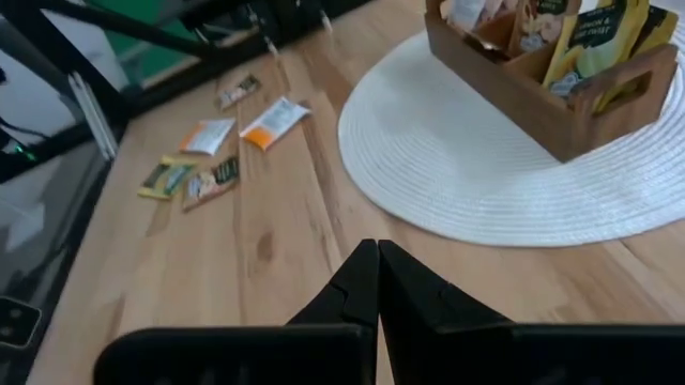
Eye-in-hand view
The range from the camera to the spot at (526,88) is 0.27 meters.
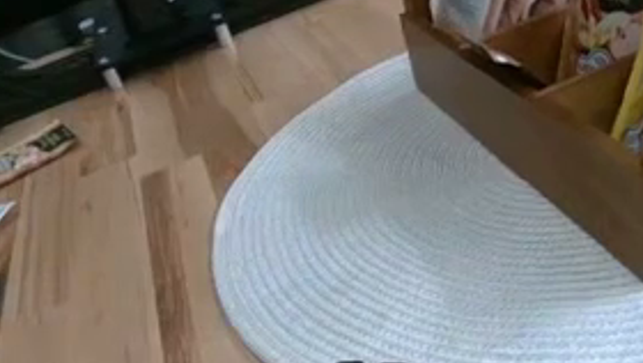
The range from the camera to the spot at (95,175) is 0.52 meters.
